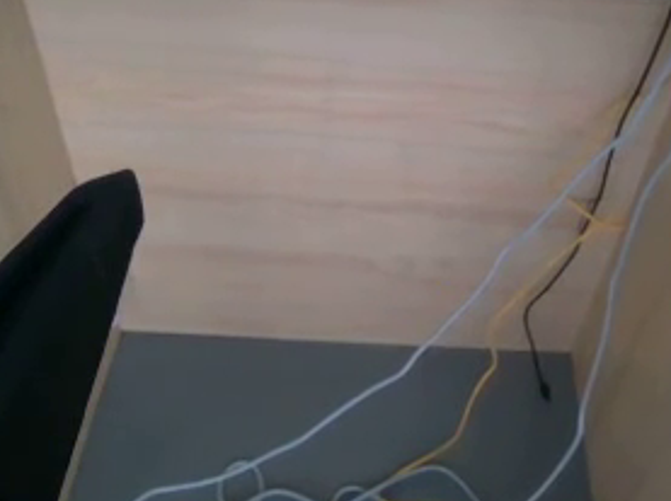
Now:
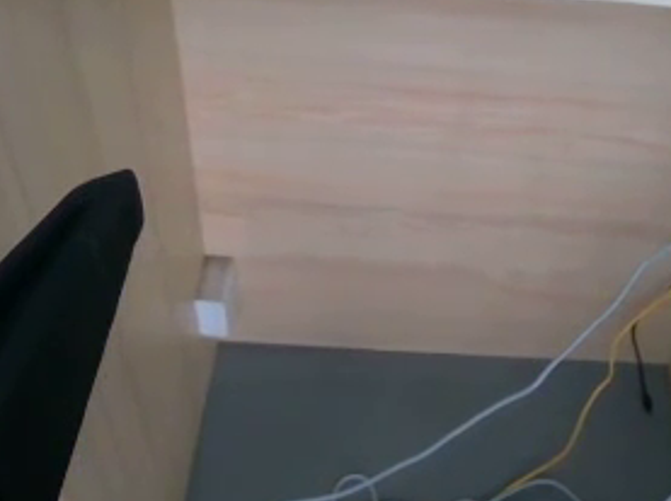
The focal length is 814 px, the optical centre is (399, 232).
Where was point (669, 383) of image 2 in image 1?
[571, 371]
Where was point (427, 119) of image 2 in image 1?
[288, 105]
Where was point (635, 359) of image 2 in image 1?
[528, 346]
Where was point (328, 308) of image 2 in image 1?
[222, 296]
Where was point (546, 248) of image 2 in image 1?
[427, 234]
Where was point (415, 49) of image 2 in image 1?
[265, 35]
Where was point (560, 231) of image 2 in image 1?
[439, 217]
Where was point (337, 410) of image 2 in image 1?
[232, 397]
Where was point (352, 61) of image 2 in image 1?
[205, 48]
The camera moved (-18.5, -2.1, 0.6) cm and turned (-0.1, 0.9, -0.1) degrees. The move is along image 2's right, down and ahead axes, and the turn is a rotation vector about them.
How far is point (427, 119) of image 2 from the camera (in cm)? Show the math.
Match in image 1: (288, 105)
Lens distortion: small
Without the rotation = (288, 105) rotated by (0.1, -0.9, 0.1) degrees = (275, 103)
Shift in x = 275 - 427 = -152 px
Pixels from centre = 275 - 399 = -124 px
Depth = (focal length * move right - pixels from centre * move ahead) / shift = (814 * (-18.5) - (-124) * 0.6) / (-152) = (-15059 - (-74.4)) / (-152) = -14984.6 / (-152) = 98.6 cm
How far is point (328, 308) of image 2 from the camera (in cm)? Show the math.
Match in image 1: (222, 296)
Lens distortion: small
Without the rotation = (222, 296) rotated by (0.1, -0.9, 0.1) degrees = (208, 294)
Shift in x = 208 - 328 = -120 px
Pixels from centre = 208 - 399 = -191 px
Depth = (focal length * move right - pixels from centre * move ahead) / shift = (814 * (-18.5) - (-191) * 0.6) / (-120) = (-15059 - (-114.6)) / (-120) = -14944.4 / (-120) = 124.5 cm
